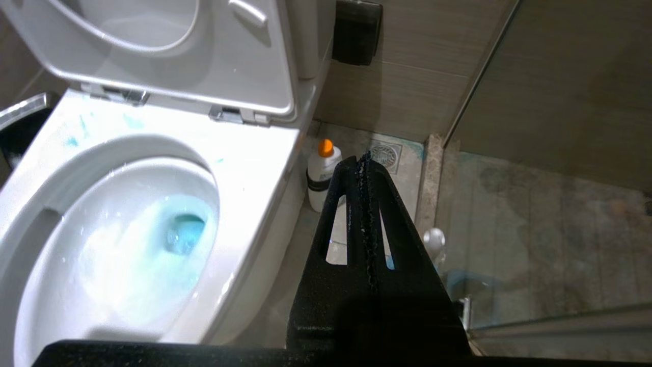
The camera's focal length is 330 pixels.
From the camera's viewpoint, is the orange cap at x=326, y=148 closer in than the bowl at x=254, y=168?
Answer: No.
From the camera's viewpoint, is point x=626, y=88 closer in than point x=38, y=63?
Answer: Yes.
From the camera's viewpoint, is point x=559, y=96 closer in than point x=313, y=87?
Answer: No.
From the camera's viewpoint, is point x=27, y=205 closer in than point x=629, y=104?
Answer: Yes.
